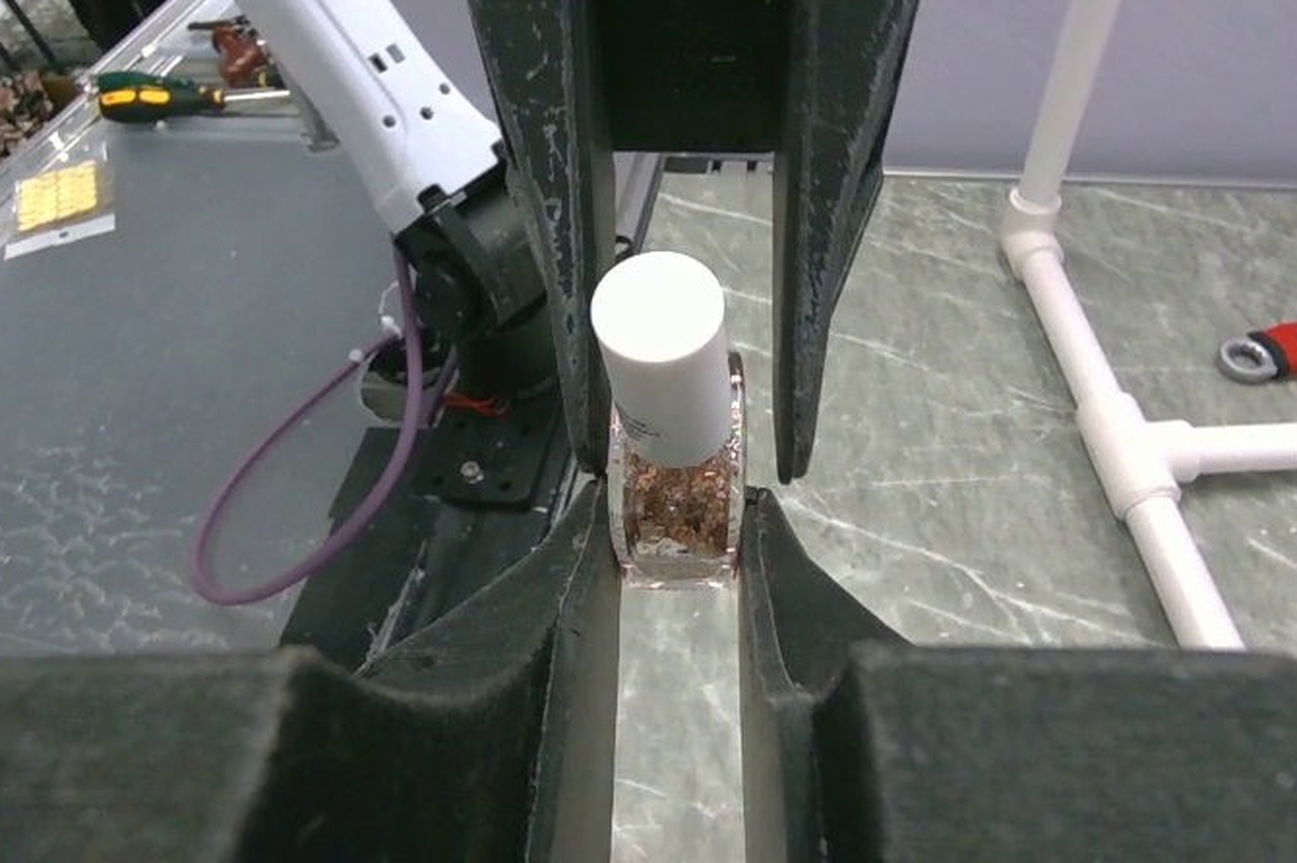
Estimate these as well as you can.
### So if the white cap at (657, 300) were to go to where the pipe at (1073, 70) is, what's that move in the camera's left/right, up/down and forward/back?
right by 21.2cm, up by 17.6cm and forward by 38.3cm

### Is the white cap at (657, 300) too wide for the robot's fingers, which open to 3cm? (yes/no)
no

